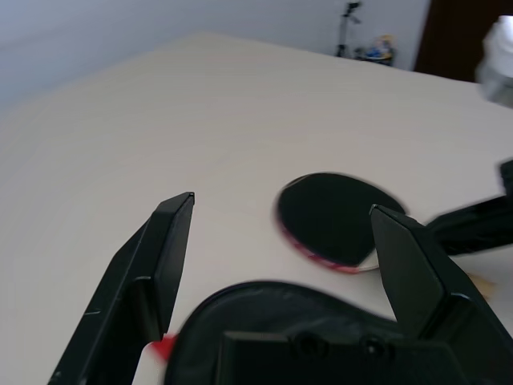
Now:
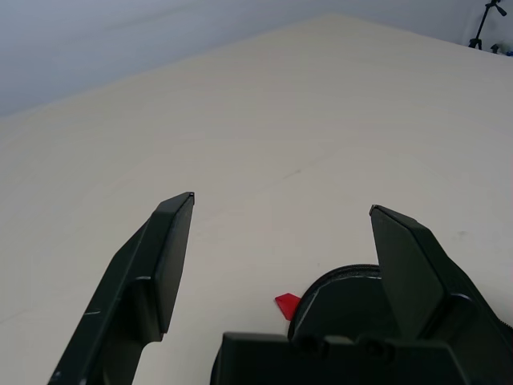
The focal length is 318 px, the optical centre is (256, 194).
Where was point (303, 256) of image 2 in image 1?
[182, 287]
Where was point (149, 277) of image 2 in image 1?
on the gripper
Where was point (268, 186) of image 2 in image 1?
[141, 217]
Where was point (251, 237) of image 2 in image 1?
hidden
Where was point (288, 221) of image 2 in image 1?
hidden
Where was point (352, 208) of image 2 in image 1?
[230, 224]
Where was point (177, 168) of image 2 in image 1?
[33, 215]
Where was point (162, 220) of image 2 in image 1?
on the gripper
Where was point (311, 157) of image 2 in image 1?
[186, 178]
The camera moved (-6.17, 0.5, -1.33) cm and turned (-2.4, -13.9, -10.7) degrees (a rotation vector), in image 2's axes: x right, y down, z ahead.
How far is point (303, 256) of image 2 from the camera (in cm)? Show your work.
In image 1: (182, 287)
Lens distortion: small
Corrected for the turn = (182, 287) rotated by (2.4, 13.9, 10.7) degrees = (246, 262)
Parallax in x = 246 - 303 = -57 px
Pixels from centre = 246 - 256 = -10 px
Depth = (focal length * move right - pixels from centre * move ahead) / parallax = (318 * (-6.17) - (-10) * (-1.33)) / (-57) = (-1962.06 - 13.3) / (-57) = -1975.36 / (-57) = 34.7 cm
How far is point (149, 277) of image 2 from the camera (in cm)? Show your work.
In image 1: it moves with the camera, so can't triangulate
Depth ~ 7.8 cm
